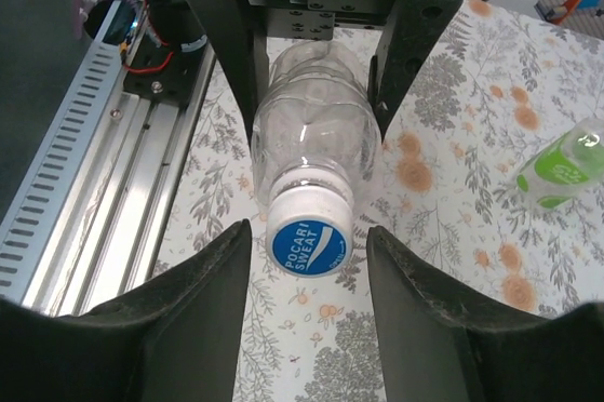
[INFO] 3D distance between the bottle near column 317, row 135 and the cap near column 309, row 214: 4 cm
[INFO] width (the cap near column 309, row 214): 3 cm
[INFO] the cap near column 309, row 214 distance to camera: 13 cm
